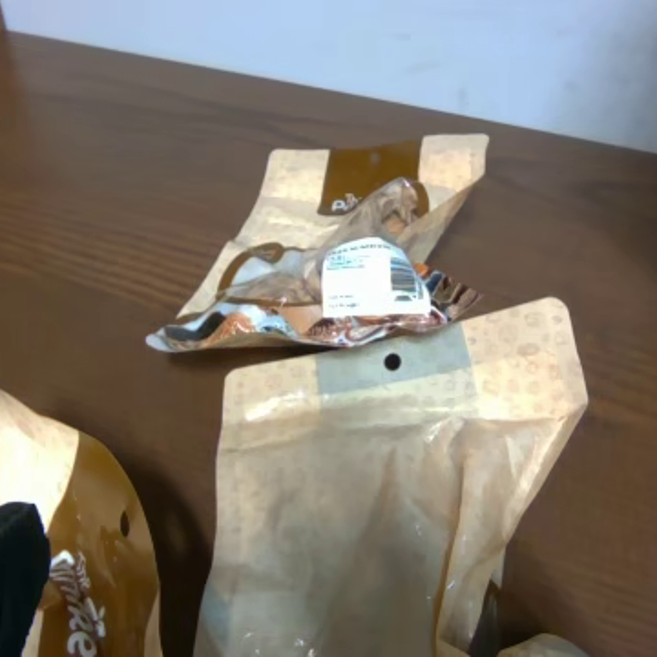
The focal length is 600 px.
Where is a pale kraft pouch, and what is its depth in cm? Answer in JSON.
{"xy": [385, 462], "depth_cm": 20.8}
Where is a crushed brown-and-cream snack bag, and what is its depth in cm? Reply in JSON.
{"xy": [320, 280], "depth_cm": 28.7}
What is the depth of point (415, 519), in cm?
18.7
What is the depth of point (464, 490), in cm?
19.4
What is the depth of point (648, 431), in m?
0.285
